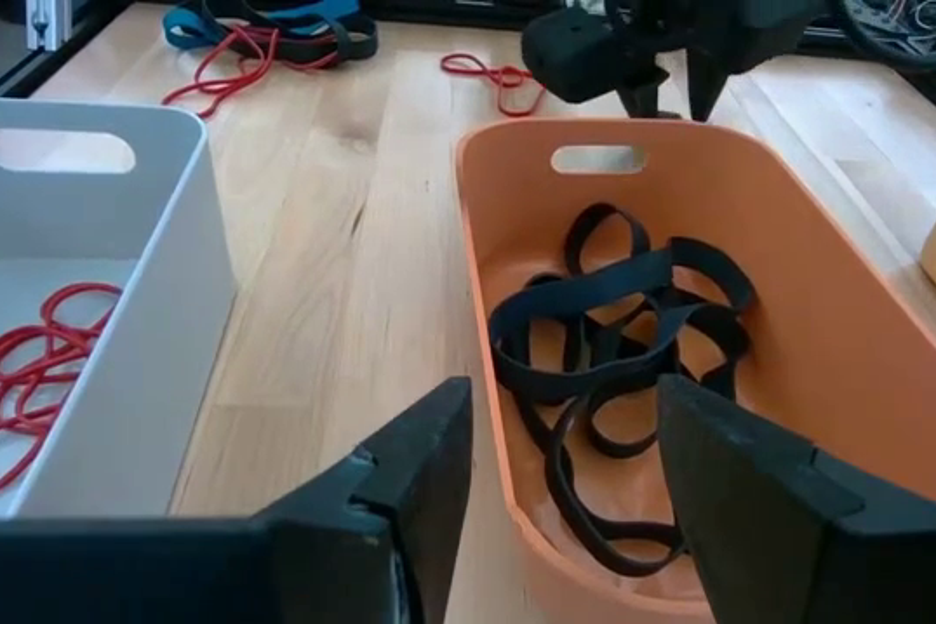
If the camera rolled a full turn around its lens axis, which side of the image would the white basket near <49, 228> be on, left or right?
1. left
2. right
1
To get the white basket near <49, 228> out of the picture by the shortest sideways route, do I slide it left or right?
1. left
2. right
1
Which side of the orange basket near <846, 372> do I nudge, right or left, so it ends up closer to the middle of the image?
1. right
2. left
1
